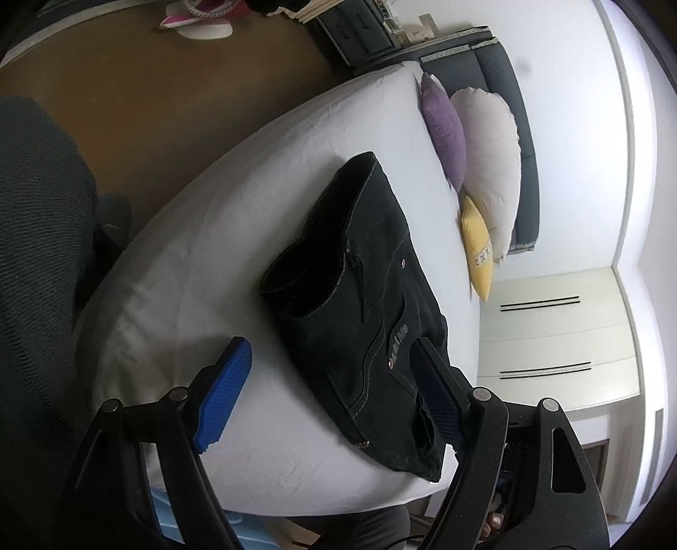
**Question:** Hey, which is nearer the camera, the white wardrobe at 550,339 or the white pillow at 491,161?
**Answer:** The white pillow is closer.

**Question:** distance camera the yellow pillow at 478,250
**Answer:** The camera is 100.8 centimeters from the yellow pillow at 478,250.

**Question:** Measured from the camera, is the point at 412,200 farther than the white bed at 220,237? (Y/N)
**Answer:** Y

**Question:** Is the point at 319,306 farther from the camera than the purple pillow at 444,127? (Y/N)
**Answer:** N

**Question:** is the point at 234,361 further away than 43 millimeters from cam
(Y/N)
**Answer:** Y

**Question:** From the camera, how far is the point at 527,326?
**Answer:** Its depth is about 221.0 centimeters.

